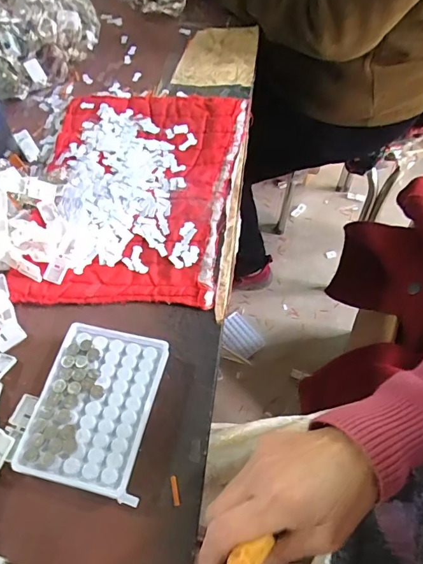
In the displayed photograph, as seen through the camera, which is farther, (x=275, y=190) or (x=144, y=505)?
(x=275, y=190)

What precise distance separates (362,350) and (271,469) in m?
0.398

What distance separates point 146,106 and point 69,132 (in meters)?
0.104

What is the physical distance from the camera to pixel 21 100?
1.937 ft

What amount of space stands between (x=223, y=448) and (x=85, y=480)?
0.176 metres

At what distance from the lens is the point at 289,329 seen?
3.903 ft

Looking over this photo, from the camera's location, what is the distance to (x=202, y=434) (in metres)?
0.359

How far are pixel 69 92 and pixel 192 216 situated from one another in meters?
0.287

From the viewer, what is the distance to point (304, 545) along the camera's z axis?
9.84 inches

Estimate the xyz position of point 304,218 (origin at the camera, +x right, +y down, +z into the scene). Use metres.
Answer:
(0.299, -0.203, 1.382)

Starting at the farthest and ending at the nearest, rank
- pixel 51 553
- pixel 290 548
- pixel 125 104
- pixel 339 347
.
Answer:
pixel 339 347, pixel 125 104, pixel 51 553, pixel 290 548

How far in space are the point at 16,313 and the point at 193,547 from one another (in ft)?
0.881

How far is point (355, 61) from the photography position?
0.651 m

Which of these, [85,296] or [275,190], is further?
[275,190]

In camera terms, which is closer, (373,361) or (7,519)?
(7,519)

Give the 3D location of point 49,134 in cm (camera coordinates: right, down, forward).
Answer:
(-20.9, -18.9, 56.1)

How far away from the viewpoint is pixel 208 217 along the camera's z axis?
1.549ft

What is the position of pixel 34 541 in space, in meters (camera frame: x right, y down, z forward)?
(-0.138, 0.202, 0.323)

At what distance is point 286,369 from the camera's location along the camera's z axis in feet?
3.738

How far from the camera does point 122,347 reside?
38.3 cm

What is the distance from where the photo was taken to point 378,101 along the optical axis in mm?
729

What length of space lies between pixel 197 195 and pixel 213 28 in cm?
34.7

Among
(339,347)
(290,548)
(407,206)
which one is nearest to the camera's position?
(290,548)
